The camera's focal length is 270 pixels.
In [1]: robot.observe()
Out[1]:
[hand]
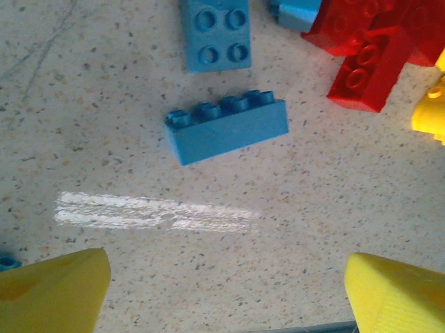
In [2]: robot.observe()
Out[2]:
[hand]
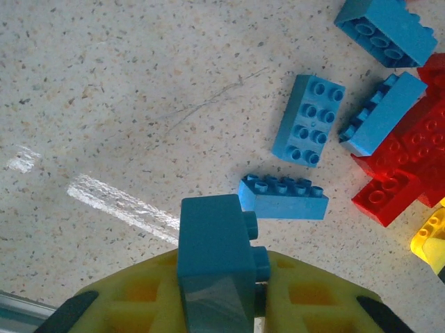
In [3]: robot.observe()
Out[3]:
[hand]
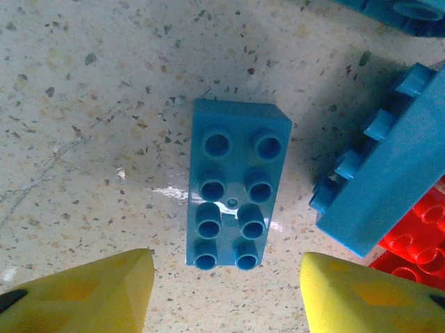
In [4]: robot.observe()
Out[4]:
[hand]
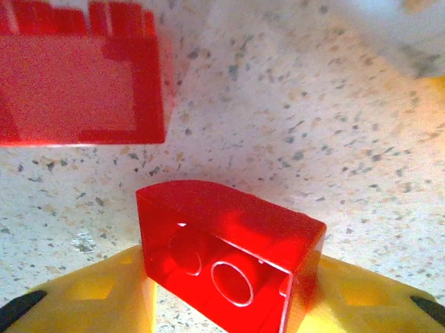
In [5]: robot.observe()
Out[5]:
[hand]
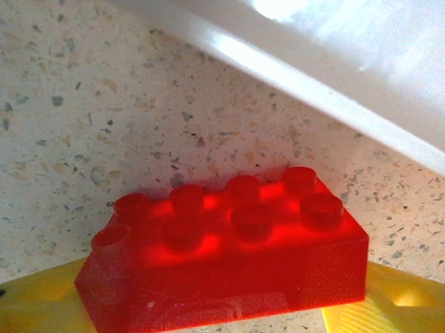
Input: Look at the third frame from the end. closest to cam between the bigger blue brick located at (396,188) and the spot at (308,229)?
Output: the bigger blue brick located at (396,188)
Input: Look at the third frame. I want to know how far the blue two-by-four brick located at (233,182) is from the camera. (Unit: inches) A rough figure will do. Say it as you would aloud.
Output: four inches
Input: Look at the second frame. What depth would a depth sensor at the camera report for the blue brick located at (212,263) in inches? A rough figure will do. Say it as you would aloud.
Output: three inches
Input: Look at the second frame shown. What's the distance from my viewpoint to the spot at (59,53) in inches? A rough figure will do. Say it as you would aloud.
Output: six inches
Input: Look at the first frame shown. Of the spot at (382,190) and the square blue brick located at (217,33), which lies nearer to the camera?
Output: the square blue brick located at (217,33)
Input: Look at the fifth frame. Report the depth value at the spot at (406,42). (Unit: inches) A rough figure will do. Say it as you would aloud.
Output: three inches
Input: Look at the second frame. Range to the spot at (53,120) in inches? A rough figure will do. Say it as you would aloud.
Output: seven inches
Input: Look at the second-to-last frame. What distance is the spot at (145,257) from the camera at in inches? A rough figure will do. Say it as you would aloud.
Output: three inches
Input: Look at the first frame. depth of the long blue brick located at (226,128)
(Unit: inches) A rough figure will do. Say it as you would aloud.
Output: five inches
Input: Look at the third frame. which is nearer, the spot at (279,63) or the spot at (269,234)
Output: the spot at (279,63)
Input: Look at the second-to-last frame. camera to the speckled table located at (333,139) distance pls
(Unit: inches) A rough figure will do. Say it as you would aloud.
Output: four inches
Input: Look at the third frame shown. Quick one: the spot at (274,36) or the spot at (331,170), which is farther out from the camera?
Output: the spot at (331,170)
